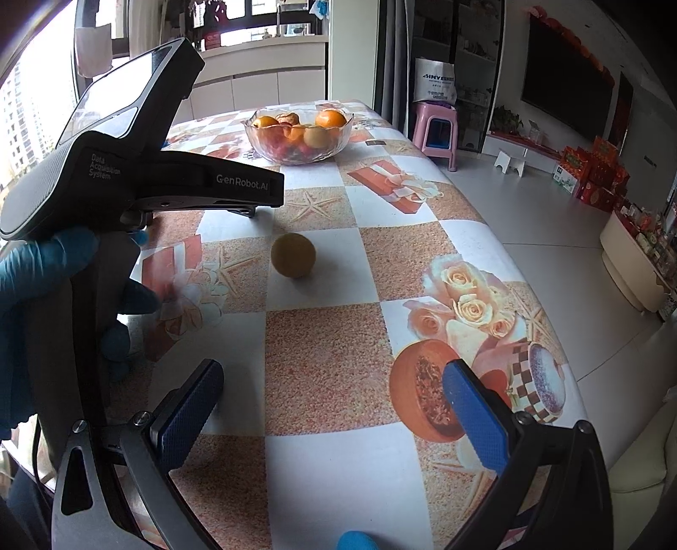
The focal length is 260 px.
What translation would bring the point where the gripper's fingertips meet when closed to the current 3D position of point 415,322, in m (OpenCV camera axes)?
(0.043, -0.019, 0.003)

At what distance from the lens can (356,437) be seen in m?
0.095

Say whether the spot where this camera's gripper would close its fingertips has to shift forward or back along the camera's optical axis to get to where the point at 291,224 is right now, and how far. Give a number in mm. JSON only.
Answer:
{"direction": "forward", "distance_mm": 60}

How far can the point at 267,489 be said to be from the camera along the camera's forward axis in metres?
0.080

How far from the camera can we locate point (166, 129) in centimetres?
8.3

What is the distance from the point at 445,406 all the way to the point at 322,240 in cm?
12.9

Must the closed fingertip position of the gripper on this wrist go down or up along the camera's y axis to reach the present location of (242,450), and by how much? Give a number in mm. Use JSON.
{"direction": "down", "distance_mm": 32}

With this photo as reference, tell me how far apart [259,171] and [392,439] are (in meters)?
0.140

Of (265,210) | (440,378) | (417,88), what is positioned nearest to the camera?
(440,378)

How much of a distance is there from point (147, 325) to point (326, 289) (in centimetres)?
11.3

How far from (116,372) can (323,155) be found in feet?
0.870

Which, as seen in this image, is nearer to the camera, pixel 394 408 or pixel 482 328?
pixel 394 408

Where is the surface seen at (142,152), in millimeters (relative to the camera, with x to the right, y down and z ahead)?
(-74, -53, 70)

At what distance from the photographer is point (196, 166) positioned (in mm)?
87

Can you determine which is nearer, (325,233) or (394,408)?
(394,408)

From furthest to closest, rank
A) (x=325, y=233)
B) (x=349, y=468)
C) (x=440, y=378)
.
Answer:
1. (x=325, y=233)
2. (x=440, y=378)
3. (x=349, y=468)

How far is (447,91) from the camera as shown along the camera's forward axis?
1191 mm

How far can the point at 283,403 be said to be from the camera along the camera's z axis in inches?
4.18

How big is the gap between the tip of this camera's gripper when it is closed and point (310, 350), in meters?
0.014

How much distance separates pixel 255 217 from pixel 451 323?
0.530 ft

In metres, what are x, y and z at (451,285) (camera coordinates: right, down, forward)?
(0.073, -0.002, 0.148)

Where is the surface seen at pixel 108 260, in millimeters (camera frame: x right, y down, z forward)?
(-103, -13, 86)

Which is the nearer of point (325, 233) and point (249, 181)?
point (249, 181)

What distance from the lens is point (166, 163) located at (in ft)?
0.253

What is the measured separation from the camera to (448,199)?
21.0 centimetres

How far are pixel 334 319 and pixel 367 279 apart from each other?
0.034m

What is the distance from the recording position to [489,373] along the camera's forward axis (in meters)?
0.109
